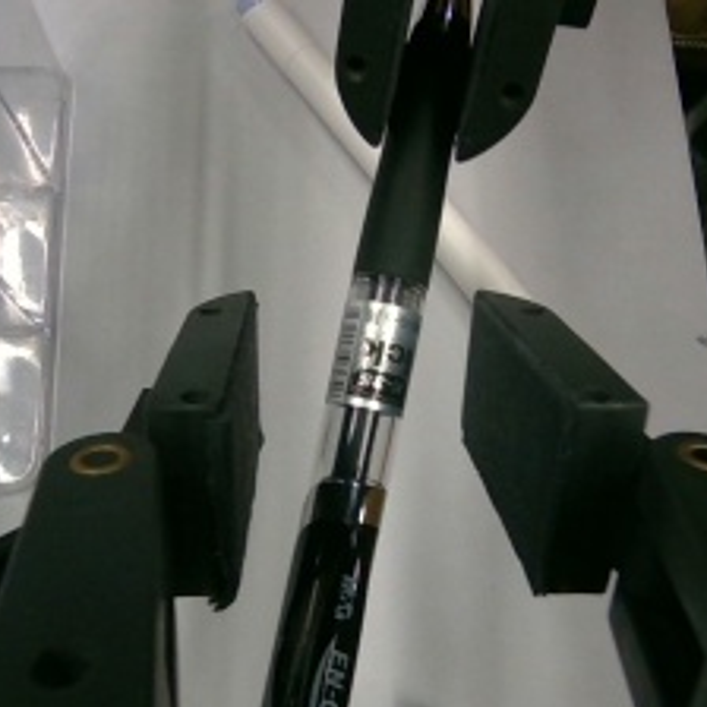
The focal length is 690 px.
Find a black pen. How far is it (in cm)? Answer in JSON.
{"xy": [307, 692], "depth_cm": 9.0}
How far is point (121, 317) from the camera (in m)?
0.188
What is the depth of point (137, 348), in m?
0.186
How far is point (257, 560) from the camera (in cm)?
17.4
